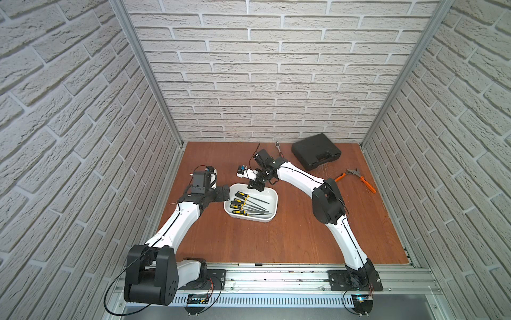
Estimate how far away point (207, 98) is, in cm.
103.1
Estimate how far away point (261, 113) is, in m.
1.111
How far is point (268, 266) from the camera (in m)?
0.814
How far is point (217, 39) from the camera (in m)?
0.812
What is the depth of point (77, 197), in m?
0.568
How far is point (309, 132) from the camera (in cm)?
121.3
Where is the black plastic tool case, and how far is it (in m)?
(312, 152), 1.139 m
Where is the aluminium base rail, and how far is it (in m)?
(278, 287), 0.752 m
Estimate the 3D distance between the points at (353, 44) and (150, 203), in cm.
118.7
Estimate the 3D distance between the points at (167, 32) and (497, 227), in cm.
130.6
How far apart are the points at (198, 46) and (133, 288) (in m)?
0.876
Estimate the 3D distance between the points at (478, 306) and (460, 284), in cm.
6.3
